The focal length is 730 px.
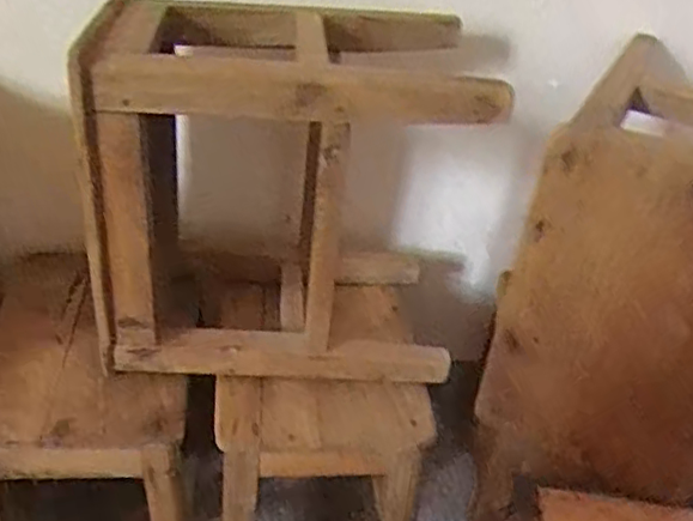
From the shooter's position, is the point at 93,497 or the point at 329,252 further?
the point at 329,252

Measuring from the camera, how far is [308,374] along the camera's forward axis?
739 millimetres

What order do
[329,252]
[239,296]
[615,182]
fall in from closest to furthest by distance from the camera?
[615,182], [329,252], [239,296]

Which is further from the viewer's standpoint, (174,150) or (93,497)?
(174,150)

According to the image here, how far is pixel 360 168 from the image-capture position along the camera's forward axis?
3.274ft

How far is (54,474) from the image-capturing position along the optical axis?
68.1cm

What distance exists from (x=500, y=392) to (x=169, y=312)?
0.452 metres

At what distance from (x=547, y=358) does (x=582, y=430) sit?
0.081 m

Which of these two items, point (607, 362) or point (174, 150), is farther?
point (174, 150)

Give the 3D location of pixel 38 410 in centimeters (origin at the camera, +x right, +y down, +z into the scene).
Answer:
(-28.4, 13.8, 67.5)

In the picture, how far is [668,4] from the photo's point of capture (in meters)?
0.889

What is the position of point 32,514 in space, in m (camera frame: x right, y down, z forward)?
(-0.304, 0.246, 0.705)

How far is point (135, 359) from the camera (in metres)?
0.721

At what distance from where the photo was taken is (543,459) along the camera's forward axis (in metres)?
0.734

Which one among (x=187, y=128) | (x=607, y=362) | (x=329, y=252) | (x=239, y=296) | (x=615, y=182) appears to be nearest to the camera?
(x=615, y=182)

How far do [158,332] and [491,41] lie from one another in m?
0.495

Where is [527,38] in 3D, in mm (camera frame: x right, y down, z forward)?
(213, -261, 874)

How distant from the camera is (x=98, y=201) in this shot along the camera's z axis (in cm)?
59.0

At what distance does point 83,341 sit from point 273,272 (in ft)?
0.839

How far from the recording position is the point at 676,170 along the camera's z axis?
0.546 meters

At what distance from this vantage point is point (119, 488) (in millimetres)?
711

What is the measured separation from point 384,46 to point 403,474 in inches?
17.91

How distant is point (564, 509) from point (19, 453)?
1.624 feet
